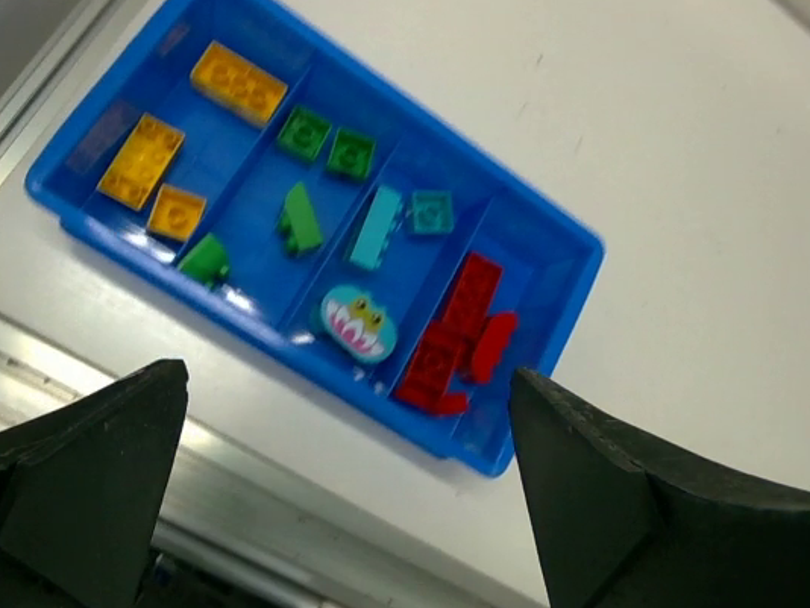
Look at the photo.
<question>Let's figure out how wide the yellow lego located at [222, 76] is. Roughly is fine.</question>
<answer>~4 centimeters</answer>
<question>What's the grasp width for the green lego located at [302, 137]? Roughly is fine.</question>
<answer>~3 centimeters</answer>
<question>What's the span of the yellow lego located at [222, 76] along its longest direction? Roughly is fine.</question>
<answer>~6 centimeters</answer>
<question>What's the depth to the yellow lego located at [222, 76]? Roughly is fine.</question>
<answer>~44 centimeters</answer>
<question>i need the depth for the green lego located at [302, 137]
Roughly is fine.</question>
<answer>~45 centimeters</answer>
